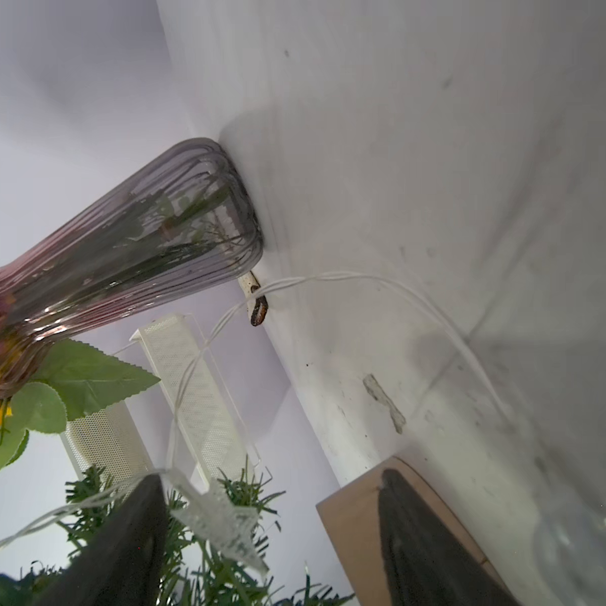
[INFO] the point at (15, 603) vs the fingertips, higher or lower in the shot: lower
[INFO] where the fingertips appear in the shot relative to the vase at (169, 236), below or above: below
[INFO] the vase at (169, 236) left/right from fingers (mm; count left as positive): 71
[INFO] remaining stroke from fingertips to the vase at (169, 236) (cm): 16.4
